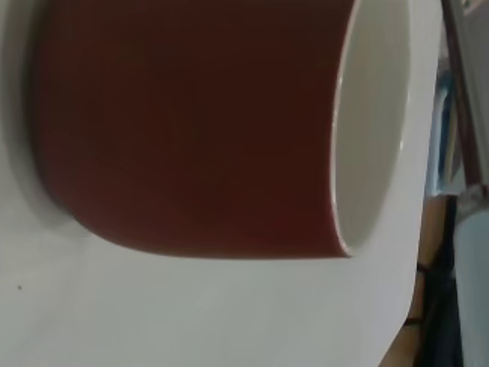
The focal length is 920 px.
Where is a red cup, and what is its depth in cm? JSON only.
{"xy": [217, 92], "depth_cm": 22.1}
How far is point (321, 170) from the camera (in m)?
0.22
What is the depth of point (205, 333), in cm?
40.2
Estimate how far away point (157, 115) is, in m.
0.23
